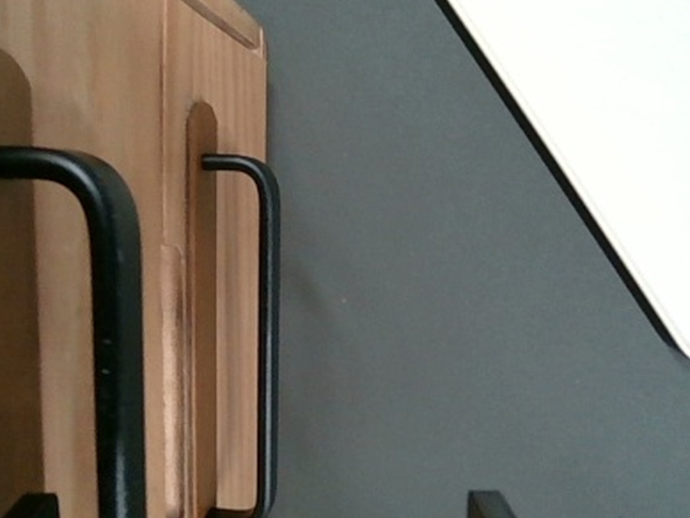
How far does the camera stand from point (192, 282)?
285 mm

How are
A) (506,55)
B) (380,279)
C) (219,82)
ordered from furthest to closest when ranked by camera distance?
(380,279) > (506,55) > (219,82)

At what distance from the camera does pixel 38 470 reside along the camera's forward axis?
16.6 cm

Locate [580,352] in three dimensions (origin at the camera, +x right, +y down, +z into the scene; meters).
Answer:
(0.138, 0.055, 0.411)

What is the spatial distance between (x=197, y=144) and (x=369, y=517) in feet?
0.904

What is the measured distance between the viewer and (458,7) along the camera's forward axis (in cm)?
39.0

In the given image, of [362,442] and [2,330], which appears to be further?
[362,442]

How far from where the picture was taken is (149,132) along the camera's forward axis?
242mm

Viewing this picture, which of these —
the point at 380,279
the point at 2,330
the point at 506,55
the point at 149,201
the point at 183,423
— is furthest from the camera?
the point at 380,279

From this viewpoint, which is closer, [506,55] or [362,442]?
[506,55]

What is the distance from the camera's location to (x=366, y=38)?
0.404m

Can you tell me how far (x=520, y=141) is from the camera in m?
0.402

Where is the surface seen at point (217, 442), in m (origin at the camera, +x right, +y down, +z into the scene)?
(-0.062, 0.088, 0.323)

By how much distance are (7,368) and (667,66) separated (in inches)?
14.47

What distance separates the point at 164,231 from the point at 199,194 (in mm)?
38

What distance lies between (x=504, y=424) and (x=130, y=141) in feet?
0.969

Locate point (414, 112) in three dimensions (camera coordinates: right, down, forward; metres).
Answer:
(0.040, -0.086, 0.406)

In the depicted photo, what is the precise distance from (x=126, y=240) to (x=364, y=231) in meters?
0.279

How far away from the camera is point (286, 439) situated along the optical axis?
44.2 centimetres

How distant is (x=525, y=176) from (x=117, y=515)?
0.316 m

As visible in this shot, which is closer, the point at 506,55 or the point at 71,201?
the point at 71,201

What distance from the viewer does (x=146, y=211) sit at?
0.239 metres

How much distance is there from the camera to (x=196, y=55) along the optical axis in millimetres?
285
